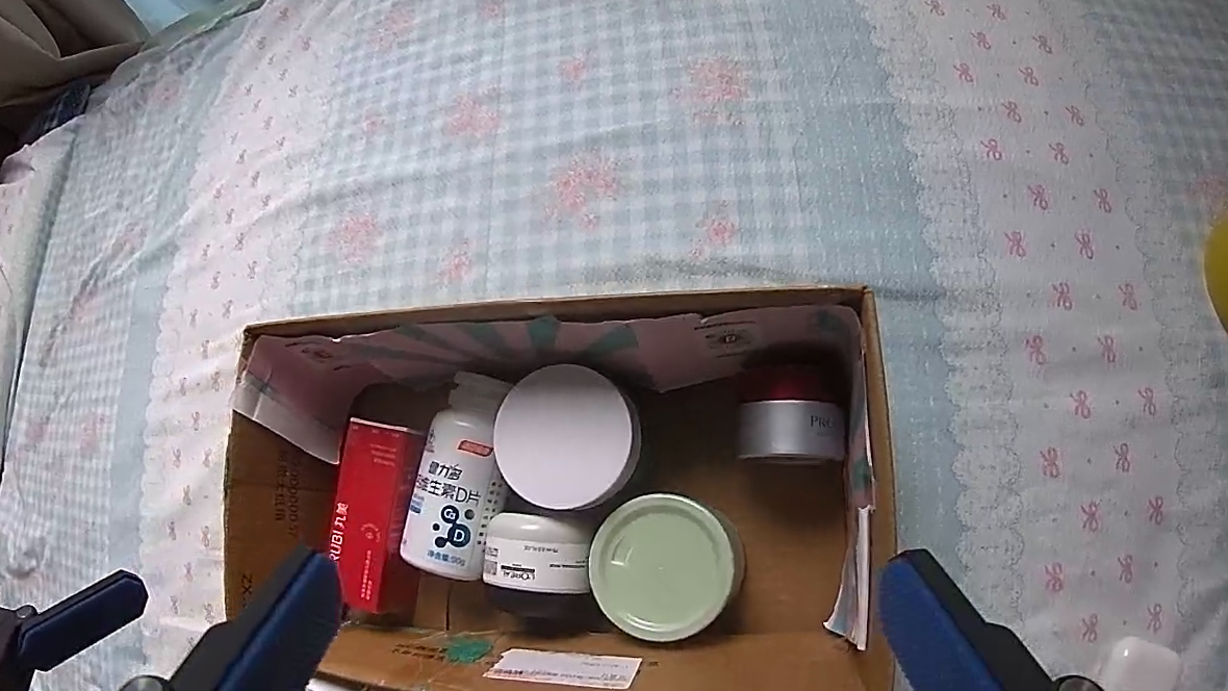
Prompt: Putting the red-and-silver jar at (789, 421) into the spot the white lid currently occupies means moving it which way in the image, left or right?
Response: Left.

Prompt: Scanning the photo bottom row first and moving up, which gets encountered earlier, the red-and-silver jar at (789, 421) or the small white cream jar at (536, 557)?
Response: The small white cream jar.

